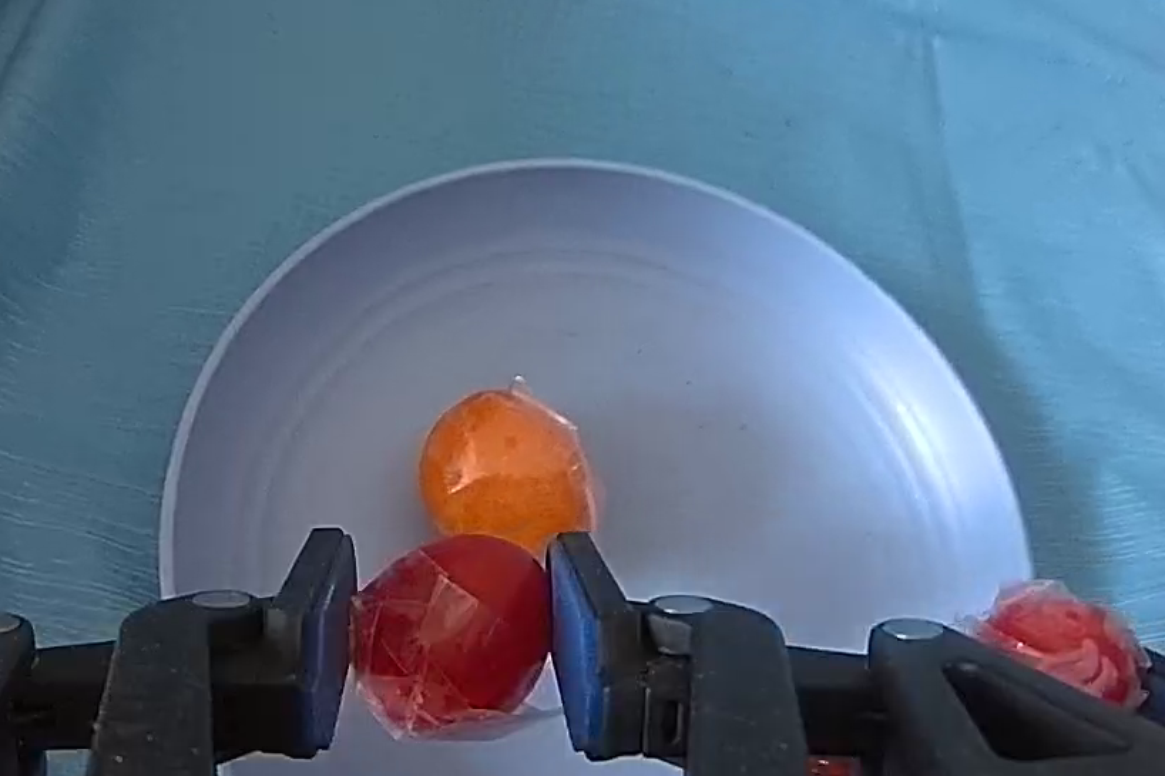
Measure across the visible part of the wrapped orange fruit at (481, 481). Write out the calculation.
Actual size ≈ 3.4 cm
Edges: (422, 501), (583, 449)
Size in pixels = √((583 - 422)² + (501 - 449)²) = 169 px
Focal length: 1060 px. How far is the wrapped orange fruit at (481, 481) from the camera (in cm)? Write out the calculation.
Depth = focal length × actual size / size in pixels = 1060 × 3.4 / 169 = 21.3 cm
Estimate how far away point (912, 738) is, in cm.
7.7
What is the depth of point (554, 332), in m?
0.255
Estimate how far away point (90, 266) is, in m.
0.244
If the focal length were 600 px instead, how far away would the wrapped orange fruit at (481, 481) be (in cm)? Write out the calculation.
Depth = focal length × actual size / size in pixels = 600 × 3.4 / 169 = 12.1 cm
